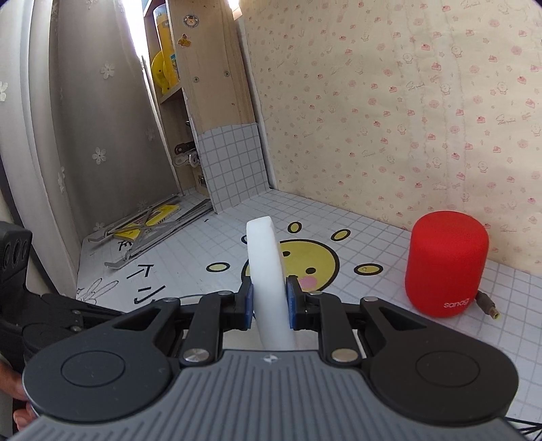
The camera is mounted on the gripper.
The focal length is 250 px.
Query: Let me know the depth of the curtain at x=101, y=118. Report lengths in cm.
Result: roughly 43.3 cm
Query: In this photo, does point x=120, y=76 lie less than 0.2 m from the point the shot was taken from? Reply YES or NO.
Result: NO
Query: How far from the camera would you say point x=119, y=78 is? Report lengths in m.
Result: roughly 0.420 m
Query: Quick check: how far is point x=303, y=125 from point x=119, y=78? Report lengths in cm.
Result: roughly 42.2 cm
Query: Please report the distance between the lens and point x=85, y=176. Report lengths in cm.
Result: roughly 46.8 cm
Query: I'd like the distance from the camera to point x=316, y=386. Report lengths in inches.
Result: roughly 1.8 in
